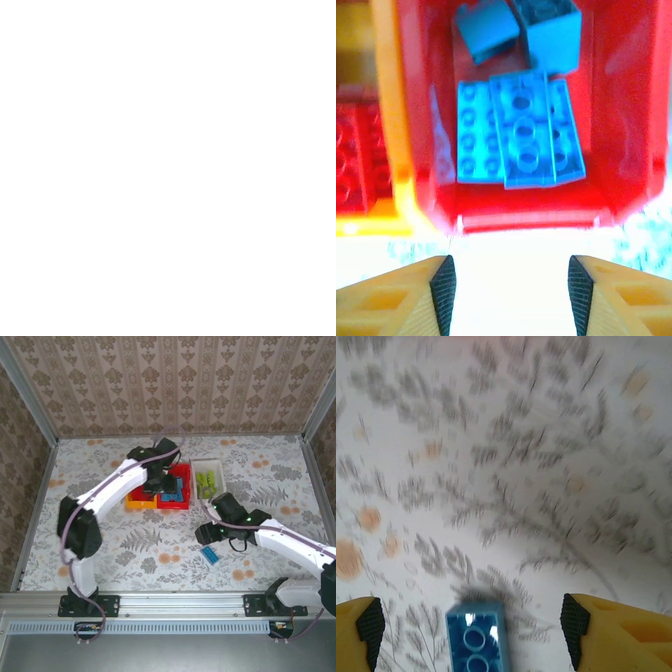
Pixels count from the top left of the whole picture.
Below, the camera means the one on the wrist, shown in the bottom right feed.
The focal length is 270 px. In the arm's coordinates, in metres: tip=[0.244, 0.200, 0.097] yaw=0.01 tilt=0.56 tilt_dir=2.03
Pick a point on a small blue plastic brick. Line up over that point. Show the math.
Small blue plastic brick: pixel (475, 644)
Spot straight below the gripper: (505, 567)
Error right in the picture: about -0.015 m
Error up in the picture: about -0.041 m
Picture right, in the arm's axes = (cos(yaw), sin(yaw)) = (cos(0.01), sin(0.01)) = (1.000, 0.010)
Picture up, in the arm's axes = (-sin(yaw), cos(yaw)) = (-0.010, 1.000)
Move = error right * picture right + error up * picture up = -0.015 * (1.000, 0.010) + (-0.041) * (-0.010, 1.000) = (-0.015, -0.041) m
Target = tip + move = (0.244, 0.200) + (-0.015, -0.041) = (0.229, 0.159) m
Length of the move = sqrt((-0.015)^2 + (-0.041)^2) = 0.044 m
Lined up to begin with (within 0.02 m)? 0.044 >= 0.02, so no
